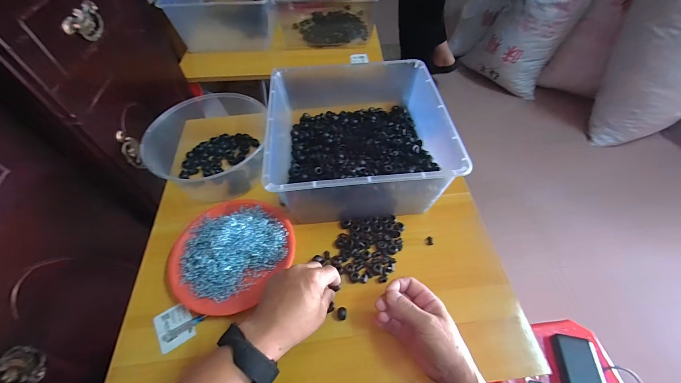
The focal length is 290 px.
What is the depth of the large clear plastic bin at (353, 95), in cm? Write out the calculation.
Opposite edges: (263, 162), (472, 162)
Real size ≈ 40.1 cm
Apparent size = 472 − 263 = 209 px
Depth = focal length × real size / apparent size = 290 × 40.1 / 209 = 55.6 cm
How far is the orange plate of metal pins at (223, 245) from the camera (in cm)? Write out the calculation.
Opposite edges: (168, 257), (293, 257)
Real size ≈ 20.9 cm
Apparent size = 293 − 168 = 125 px
Depth = focal length × real size / apparent size = 290 × 20.9 / 125 = 48.5 cm
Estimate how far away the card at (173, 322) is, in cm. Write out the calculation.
Opposite edges: (157, 338), (193, 317)
Real size ≈ 6.4 cm
Apparent size = √((193 − 157)² + (338 − 317)²) = 42 px
Depth = focal length × real size / apparent size = 290 × 6.4 / 42 = 44.2 cm
